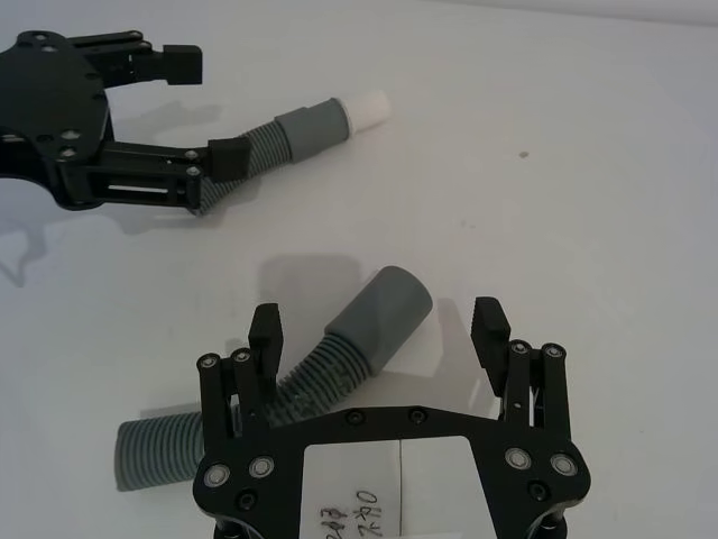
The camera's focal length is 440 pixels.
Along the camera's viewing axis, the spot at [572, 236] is 8.4 inches out.
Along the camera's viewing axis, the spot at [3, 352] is 7.8 inches out.
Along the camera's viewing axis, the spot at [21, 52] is 6.5 inches out.
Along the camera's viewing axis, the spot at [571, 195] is 9.0 inches out.
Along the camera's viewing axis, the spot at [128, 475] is 6.0 inches out.
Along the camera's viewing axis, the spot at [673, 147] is 9.5 inches out.
